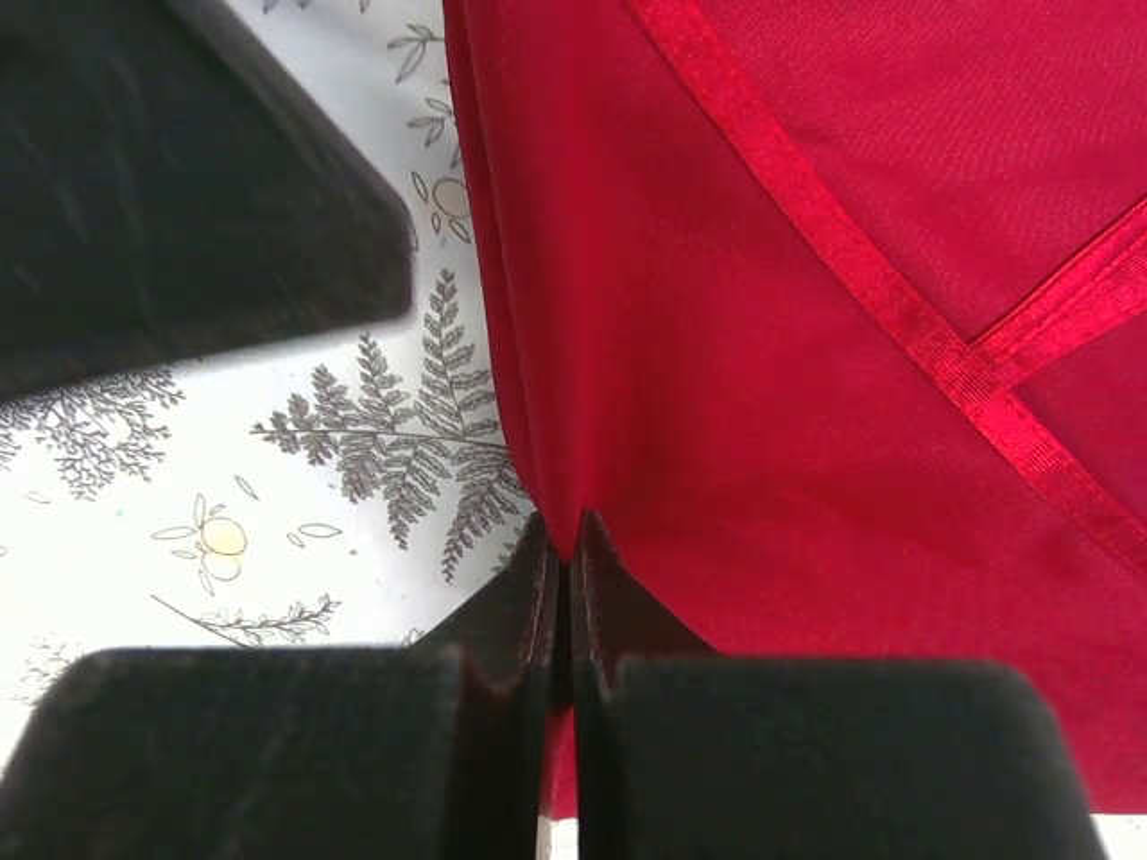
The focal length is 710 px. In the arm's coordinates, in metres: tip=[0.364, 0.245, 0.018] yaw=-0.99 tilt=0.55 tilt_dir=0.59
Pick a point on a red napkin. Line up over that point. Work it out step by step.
Red napkin: pixel (814, 251)
Spot straight below the gripper: (568, 520)
Gap right in the picture ≈ 0.047 m
Gap up in the picture ≈ 0.057 m
Picture right, in the arm's axes = (cos(yaw), sin(yaw)) = (cos(-0.99), sin(-0.99)) = (0.549, -0.836)
Picture up, in the arm's axes = (-sin(yaw), cos(yaw)) = (0.836, 0.549)
Move = gap right × picture right + gap up × picture up = 0.047 × (0.549, -0.836) + 0.057 × (0.836, 0.549) = (0.073, -0.008) m
New position = tip + move = (0.364, 0.245) + (0.073, -0.008) = (0.437, 0.237) m
Distance to move = √(0.073² + (-0.008)²) = 0.073 m
Already lined up (within 0.02 m)? 0.073 ≥ 0.02, so no
